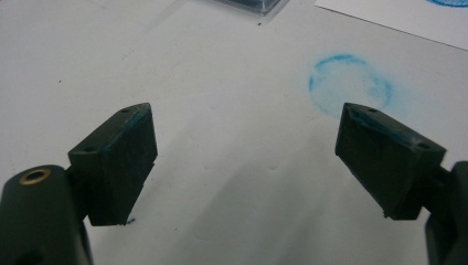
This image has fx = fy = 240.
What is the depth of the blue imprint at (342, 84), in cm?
14.5
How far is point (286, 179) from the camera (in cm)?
12.4
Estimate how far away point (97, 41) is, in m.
0.211
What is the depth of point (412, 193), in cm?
7.0
